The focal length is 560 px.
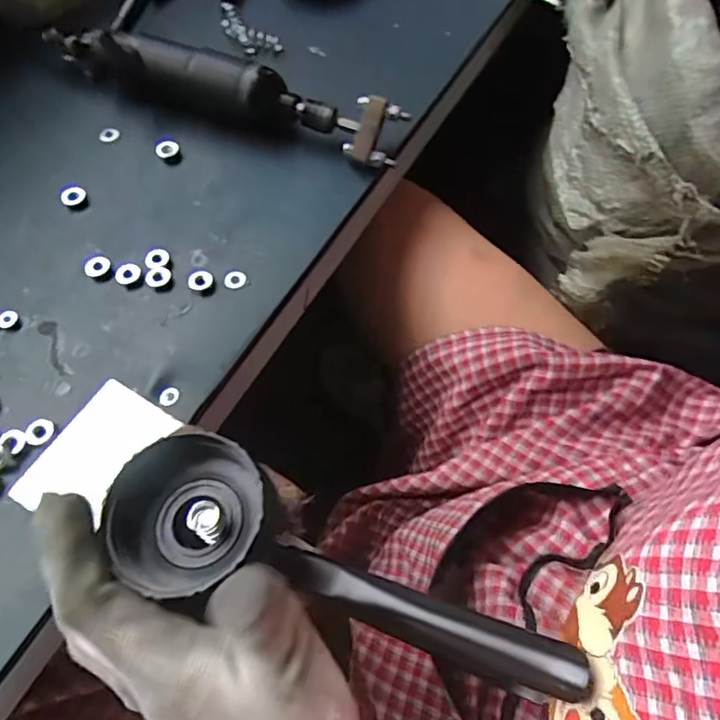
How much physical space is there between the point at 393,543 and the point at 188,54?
36.5 centimetres

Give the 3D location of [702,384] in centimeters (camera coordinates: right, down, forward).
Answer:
(23.8, 1.7, 39.0)

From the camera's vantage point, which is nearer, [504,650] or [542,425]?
[504,650]

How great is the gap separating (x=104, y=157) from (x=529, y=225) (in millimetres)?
402

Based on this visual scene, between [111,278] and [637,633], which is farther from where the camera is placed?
[111,278]

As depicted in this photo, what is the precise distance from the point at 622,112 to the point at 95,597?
0.439 m

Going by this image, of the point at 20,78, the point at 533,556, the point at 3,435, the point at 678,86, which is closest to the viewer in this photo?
the point at 3,435

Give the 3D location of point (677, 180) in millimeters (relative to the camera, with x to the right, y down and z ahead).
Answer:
(206, -117, 365)

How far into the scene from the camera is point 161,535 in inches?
9.45

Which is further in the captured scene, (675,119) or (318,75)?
(318,75)

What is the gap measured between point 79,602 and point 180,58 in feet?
1.146

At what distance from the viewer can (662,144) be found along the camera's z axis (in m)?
0.383

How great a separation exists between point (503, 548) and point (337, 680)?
15.3 cm

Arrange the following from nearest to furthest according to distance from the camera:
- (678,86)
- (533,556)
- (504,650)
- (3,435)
(504,650) < (3,435) < (533,556) < (678,86)

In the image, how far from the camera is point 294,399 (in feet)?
2.747

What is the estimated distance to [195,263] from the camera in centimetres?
35.2

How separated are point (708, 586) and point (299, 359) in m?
0.661

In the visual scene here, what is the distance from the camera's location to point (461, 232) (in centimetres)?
46.1

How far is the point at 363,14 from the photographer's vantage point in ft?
1.554

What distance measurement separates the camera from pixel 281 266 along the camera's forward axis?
0.353 metres

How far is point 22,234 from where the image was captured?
1.194ft

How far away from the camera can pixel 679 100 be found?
36.8 centimetres

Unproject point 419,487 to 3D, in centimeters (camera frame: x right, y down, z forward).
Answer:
(4.2, 9.1, 39.9)
